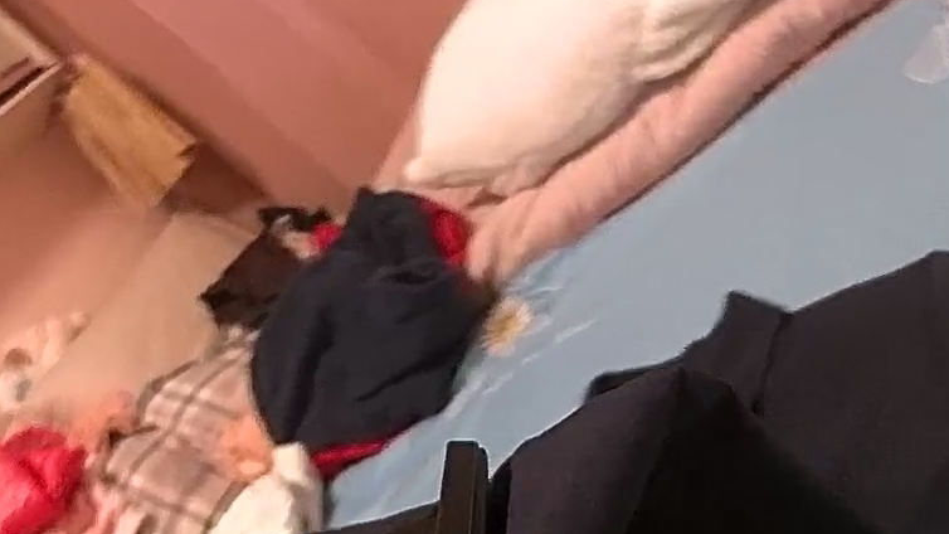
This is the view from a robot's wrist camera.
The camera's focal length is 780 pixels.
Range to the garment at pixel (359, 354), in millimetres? Close to 833 mm.
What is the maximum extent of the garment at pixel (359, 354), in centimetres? Roughly 32.1 cm.
